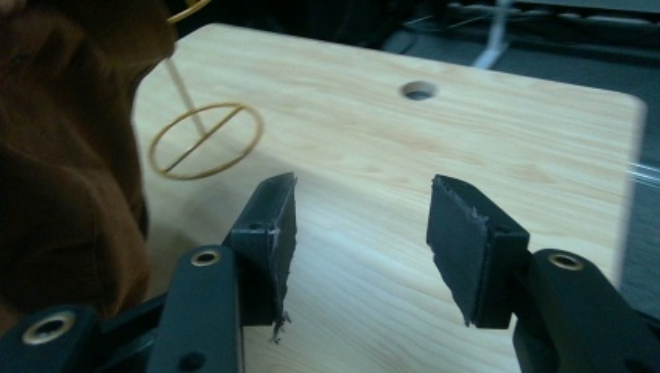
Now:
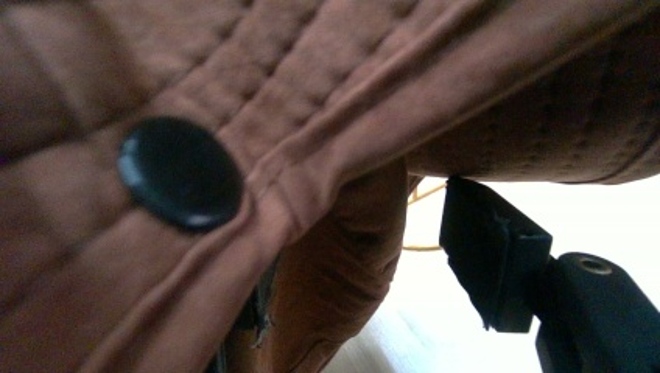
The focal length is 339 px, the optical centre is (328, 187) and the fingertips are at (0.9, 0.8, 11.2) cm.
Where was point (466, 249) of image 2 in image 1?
[77, 116]
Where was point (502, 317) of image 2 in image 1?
[94, 136]
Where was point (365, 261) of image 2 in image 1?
[4, 136]
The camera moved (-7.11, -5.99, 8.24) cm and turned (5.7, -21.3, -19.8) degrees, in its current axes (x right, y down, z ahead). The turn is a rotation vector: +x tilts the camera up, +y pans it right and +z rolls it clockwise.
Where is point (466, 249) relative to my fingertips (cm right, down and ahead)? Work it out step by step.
In image 1: (77, 116)
Lens distortion: small
Corrected for the turn = (77, 116) rotated by (-5.7, 21.3, 19.8) degrees = (262, 111)
Disparity in x = 262 - 466 = -204 px
Pixels from centre = 262 - 328 = -66 px
Depth = (focal length * move right - pixels from centre * move ahead) / disparity = (339 * (-7.11) - (-66) * 8.24) / (-204) = (-2410.29 - (-543.84)) / (-204) = -1866.45 / (-204) = 9.1 cm
Right of the camera = (x - centre x) * depth / focal length = (466 - 328) * 9.1 / 339 = 3.7 cm
Down from the camera = (y - centre y) * depth / focal length = (249 - 187) * 9.1 / 339 = 1.7 cm
From the fingertips = (right, down, depth) - fingertips = (3.7, 1.7, 9.1) - (0.9, 0.8, 11.2) = (2.8, 0.9, -2.1) cm
If I closed now, would that point be between the fingertips? maybe
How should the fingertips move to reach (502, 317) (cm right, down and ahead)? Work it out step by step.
In image 1: (94, 136)
Lens distortion: small
Corrected for the turn = (94, 136) rotated by (-5.7, 21.3, 19.8) degrees = (267, 130)
Disparity in x = 267 - 502 = -235 px
Pixels from centre = 267 - 328 = -61 px
Depth = (focal length * move right - pixels from centre * move ahead) / disparity = (339 * (-7.11) - (-61) * 8.24) / (-235) = (-2410.29 - (-502.64)) / (-235) = -1907.65 / (-235) = 8.1 cm
Right of the camera = (x - centre x) * depth / focal length = (502 - 328) * 8.1 / 339 = 4.2 cm
Down from the camera = (y - centre y) * depth / focal length = (317 - 187) * 8.1 / 339 = 3.1 cm
From the fingertips = (right, down, depth) - fingertips = (4.2, 3.1, 8.1) - (0.9, 0.8, 11.2) = (3.3, 2.3, -3.1) cm
If I closed now, would that point be between the fingertips? maybe
